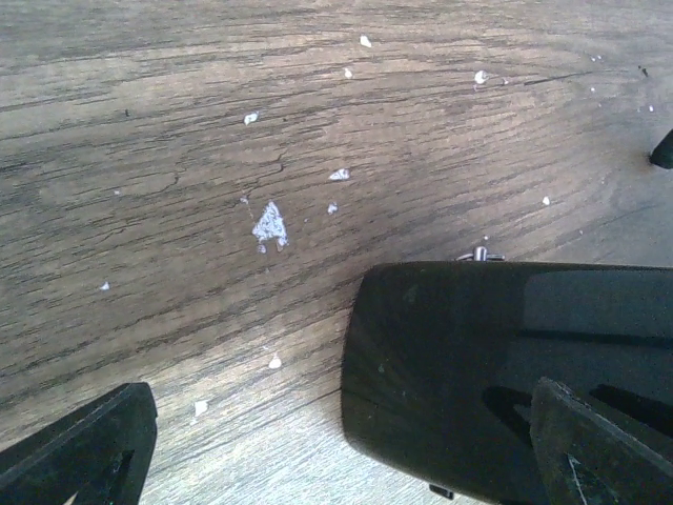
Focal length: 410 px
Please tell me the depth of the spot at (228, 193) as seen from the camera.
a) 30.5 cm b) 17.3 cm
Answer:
b
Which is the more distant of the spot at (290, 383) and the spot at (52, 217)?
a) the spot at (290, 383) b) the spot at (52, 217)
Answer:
a
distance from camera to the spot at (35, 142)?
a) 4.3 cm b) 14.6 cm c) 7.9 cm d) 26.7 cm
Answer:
b
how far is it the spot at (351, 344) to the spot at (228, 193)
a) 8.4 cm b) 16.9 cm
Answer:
a
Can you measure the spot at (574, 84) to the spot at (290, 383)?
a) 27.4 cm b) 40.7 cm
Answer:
a
